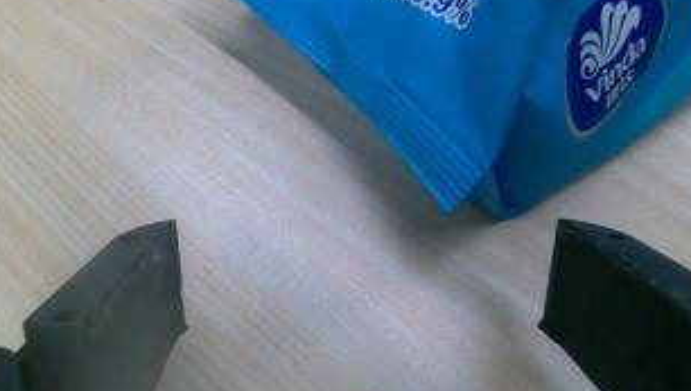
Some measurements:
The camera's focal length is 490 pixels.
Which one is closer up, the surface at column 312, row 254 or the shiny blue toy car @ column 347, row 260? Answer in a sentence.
I'd need a view that shows the shiny blue toy car, and this one doesn't.
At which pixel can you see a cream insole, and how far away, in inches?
I can't spot any cream insole.
